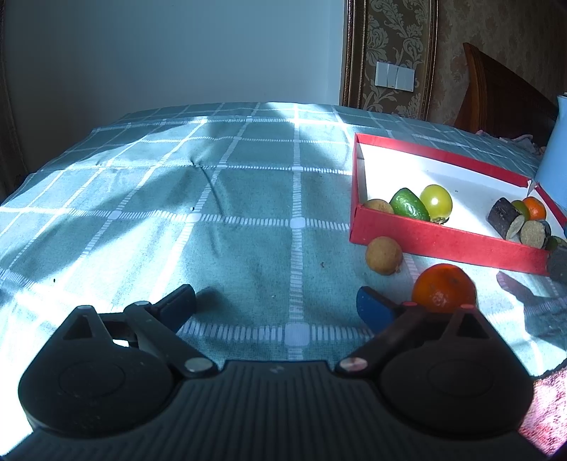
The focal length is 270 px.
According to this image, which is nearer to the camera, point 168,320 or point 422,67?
point 168,320

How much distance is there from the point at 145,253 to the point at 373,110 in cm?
89.0

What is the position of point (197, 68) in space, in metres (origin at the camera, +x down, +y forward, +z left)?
(-0.490, 0.703, 0.248)

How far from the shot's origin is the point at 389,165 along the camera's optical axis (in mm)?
318

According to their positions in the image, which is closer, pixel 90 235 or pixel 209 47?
pixel 90 235

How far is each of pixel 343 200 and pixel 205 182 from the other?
0.480 ft

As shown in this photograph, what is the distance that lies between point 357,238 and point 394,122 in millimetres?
470

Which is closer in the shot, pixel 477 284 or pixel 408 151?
pixel 477 284

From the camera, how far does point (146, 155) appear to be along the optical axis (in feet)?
1.122

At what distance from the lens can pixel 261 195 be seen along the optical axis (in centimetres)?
25.6

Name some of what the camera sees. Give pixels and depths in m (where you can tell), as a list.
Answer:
- checked tabletop (213, 220): 0.221 m
- small orange (534, 208)
- avocado (408, 204): 0.199 m
- green tomato (436, 201): 0.206 m
- box (443, 240): 0.171 m
- small brown fruit (383, 255): 0.164 m

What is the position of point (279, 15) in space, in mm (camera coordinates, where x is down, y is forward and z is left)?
(-653, 635, -7)

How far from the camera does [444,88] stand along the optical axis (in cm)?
86.1

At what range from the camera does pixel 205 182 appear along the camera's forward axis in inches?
10.83

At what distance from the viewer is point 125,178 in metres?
0.286

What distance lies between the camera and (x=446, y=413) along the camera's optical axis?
36mm

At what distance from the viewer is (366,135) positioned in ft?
1.045

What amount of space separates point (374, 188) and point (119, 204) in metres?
0.270
